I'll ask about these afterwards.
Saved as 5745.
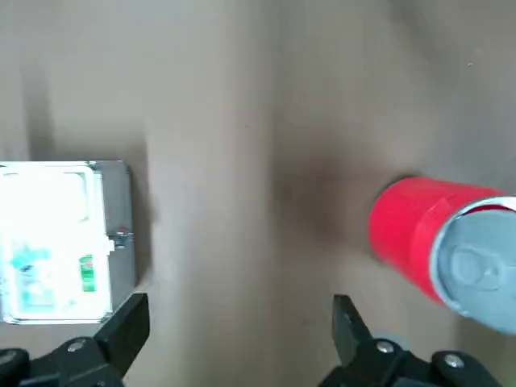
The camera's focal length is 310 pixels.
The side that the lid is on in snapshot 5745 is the right.
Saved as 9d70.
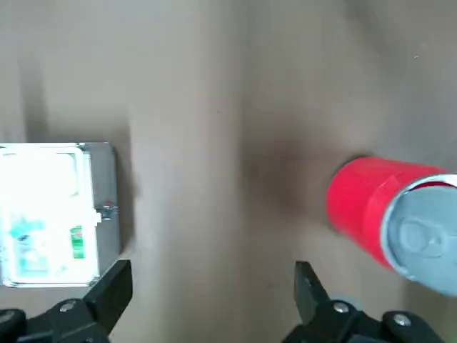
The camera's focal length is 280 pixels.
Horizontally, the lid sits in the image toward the right.
